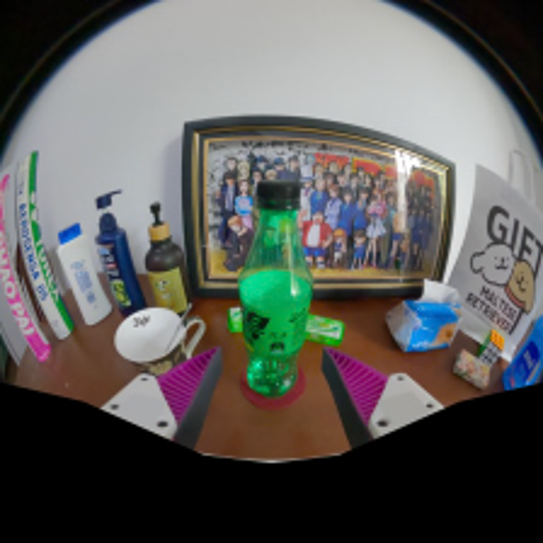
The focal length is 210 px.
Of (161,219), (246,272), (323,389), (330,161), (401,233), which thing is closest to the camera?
(246,272)

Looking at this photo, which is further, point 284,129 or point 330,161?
point 330,161

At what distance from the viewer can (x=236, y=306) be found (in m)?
0.41

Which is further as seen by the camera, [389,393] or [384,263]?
[384,263]

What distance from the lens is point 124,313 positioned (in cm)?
34.9

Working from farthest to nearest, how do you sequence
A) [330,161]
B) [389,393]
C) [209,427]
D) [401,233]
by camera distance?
[401,233]
[330,161]
[209,427]
[389,393]

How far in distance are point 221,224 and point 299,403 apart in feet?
1.07

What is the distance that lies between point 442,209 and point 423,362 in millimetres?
358

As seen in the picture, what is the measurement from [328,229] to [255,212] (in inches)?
5.51

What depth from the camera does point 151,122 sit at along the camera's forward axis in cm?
32.8

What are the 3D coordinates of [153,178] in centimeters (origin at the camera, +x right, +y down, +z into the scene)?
(-26.8, -21.0, 39.4)

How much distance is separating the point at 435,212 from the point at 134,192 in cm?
72.4

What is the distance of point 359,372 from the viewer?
0.357 ft

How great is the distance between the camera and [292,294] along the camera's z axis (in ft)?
0.51

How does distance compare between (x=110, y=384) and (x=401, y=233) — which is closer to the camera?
(x=110, y=384)

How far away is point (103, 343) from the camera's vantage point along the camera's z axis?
0.28 metres

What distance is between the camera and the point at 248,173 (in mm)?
358

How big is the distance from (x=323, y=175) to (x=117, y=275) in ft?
1.38

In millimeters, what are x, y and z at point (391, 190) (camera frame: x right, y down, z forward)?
(247, -166, 365)

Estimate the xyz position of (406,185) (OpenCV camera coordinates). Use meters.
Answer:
(0.289, -0.184, 0.361)

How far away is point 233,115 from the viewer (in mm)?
343

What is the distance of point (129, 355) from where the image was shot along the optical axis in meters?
0.19

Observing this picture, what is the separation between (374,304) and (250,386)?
1.035ft
